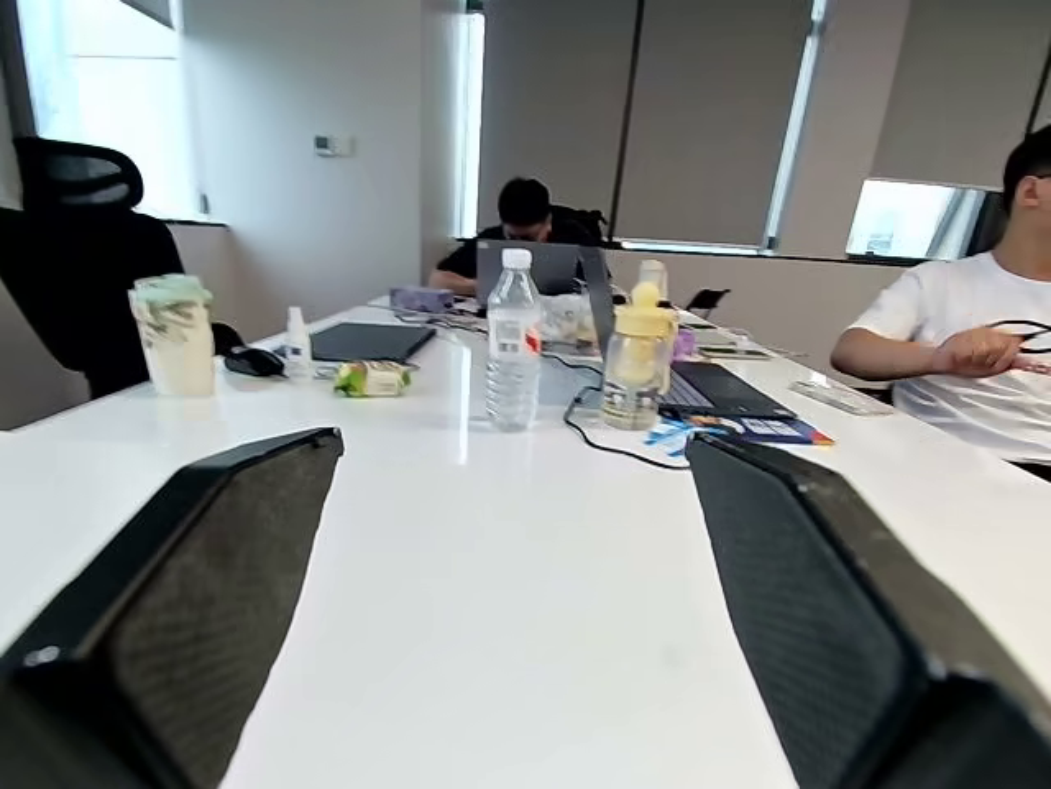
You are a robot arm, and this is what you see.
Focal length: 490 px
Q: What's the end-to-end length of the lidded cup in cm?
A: 16.2
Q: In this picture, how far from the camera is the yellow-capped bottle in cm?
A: 66.5
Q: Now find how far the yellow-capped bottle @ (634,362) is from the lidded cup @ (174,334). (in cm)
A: 60.5
